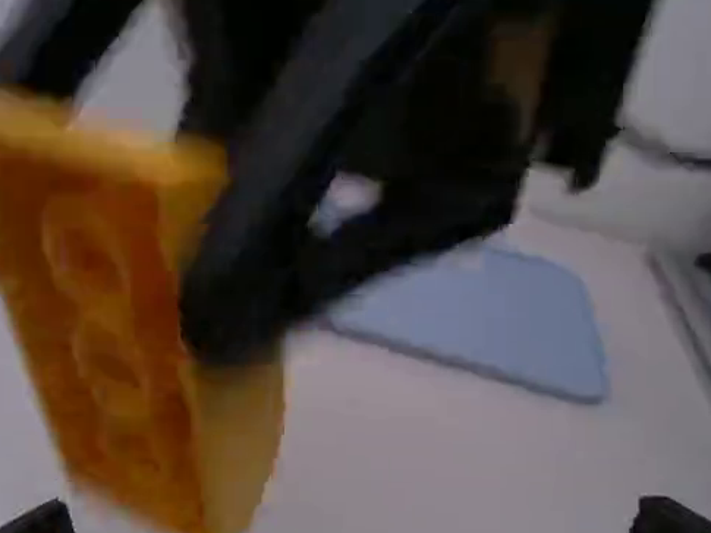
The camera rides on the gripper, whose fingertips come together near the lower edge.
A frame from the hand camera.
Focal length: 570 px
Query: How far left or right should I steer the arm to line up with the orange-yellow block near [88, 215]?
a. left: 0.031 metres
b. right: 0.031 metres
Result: a. left: 0.031 metres
